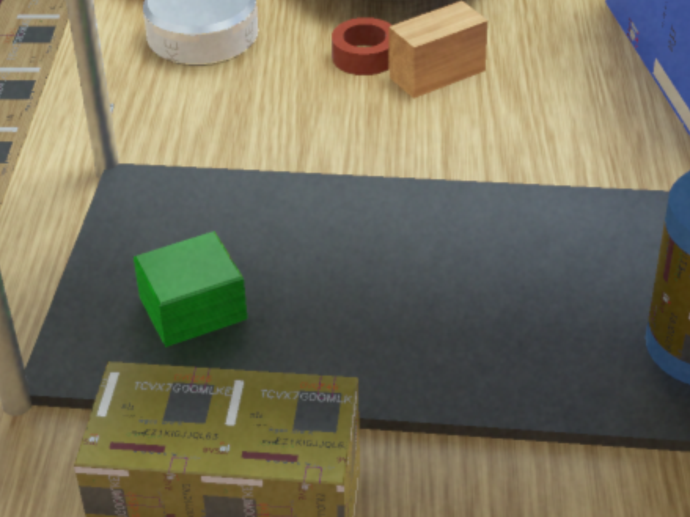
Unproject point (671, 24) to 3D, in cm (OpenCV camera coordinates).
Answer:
(22.5, -16.1, 92.6)

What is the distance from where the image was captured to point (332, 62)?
39.48 inches

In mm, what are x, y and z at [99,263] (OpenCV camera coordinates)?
(-150, 3, 830)

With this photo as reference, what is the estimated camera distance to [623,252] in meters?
0.827

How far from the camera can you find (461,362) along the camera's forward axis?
2.501 ft

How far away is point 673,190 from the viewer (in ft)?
2.311

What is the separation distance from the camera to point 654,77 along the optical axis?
0.974m

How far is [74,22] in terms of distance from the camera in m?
0.822

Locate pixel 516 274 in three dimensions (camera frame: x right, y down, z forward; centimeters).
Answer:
(10.3, 0.9, 81.5)

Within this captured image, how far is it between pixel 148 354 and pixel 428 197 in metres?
0.213

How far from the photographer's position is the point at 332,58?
1003mm

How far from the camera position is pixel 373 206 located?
2.835 feet

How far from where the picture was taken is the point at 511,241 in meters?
0.837
